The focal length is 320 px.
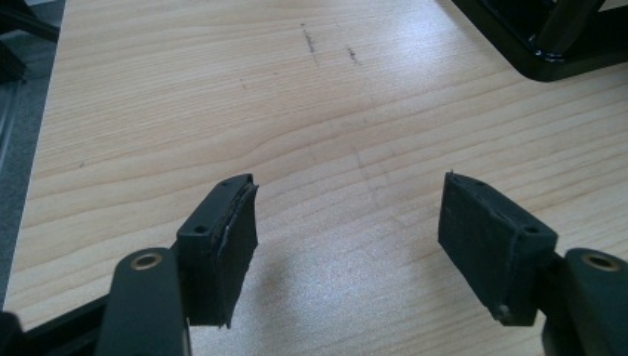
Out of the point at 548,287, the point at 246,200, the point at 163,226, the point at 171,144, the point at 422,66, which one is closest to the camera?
the point at 548,287

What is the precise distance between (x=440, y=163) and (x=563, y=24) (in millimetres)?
87

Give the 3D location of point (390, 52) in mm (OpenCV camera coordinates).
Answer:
(44, -70, 179)

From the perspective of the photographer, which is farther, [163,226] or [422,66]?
[422,66]

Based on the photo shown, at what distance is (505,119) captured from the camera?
0.151m

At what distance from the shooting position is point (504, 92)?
160 mm

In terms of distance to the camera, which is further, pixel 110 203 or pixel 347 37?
pixel 347 37

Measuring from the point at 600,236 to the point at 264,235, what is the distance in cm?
12.7

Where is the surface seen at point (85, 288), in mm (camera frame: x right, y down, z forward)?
(-84, 41, 117)

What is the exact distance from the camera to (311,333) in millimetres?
107

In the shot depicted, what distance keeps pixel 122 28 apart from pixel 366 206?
7.53 inches

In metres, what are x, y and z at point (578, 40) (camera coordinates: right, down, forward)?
(0.133, -0.068, 0.159)

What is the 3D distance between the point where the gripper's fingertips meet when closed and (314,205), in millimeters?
22

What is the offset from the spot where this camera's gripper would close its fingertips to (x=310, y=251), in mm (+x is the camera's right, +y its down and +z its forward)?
(-12, 21, 9)

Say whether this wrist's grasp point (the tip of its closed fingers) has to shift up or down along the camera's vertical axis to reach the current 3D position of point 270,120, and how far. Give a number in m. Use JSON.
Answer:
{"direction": "up", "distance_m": 0.034}

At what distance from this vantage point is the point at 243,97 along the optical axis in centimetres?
16.5

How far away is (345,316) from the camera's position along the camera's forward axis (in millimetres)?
109

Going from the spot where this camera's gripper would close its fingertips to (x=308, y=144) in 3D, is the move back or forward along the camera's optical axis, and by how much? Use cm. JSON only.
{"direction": "forward", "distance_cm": 3.5}

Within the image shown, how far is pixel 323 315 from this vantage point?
109 mm

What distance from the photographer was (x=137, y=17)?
207 millimetres

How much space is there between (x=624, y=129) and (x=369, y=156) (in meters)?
0.117

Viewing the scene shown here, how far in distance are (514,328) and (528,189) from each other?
0.057 meters

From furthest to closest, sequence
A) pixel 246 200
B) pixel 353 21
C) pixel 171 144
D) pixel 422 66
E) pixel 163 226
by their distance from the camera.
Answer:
pixel 353 21 > pixel 422 66 > pixel 171 144 > pixel 163 226 > pixel 246 200

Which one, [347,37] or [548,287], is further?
[347,37]

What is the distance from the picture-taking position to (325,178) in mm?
138

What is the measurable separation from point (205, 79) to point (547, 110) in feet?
0.569

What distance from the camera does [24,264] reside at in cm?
12.3
